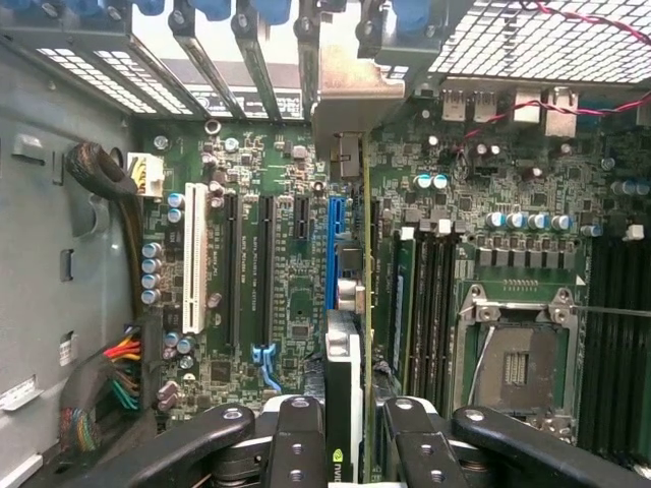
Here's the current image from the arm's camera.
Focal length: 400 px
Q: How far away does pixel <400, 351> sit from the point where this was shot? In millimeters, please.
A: 233 mm.
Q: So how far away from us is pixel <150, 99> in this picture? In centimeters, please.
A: 19.7 cm.
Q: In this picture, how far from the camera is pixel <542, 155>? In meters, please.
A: 0.242 m.
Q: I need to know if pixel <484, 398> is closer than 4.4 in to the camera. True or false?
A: False.
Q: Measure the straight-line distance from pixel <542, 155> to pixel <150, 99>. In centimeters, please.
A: 22.5 cm.
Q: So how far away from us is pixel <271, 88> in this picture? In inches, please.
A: 7.1 in.
